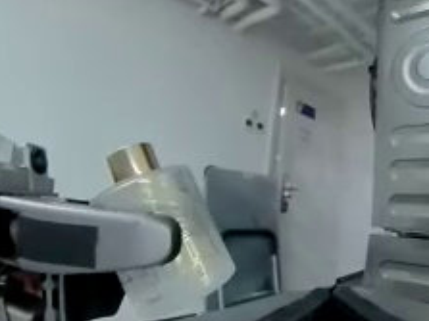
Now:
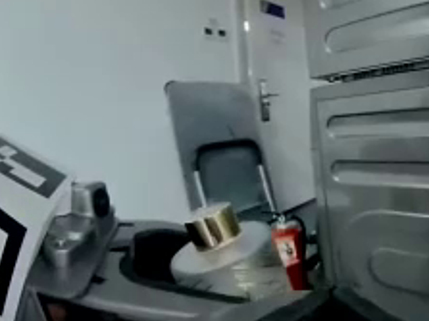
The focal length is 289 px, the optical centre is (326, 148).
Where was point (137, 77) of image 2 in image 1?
[179, 154]
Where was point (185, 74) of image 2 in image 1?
[224, 160]
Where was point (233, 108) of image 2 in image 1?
[259, 198]
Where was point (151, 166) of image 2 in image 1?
hidden
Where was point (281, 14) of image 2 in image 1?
[312, 115]
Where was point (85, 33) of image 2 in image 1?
[142, 103]
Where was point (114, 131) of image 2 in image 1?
hidden
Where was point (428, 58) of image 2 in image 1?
out of view
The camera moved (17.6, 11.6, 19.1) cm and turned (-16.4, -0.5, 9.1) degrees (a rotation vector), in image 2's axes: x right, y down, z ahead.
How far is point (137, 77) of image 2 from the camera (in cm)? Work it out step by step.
Match in image 1: (179, 154)
Lens distortion: too large to triangulate
Depth by eye ≈ 152.3 cm
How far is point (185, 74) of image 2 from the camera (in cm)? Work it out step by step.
Match in image 1: (224, 160)
Lens distortion: too large to triangulate
Depth by eye ≈ 176.5 cm
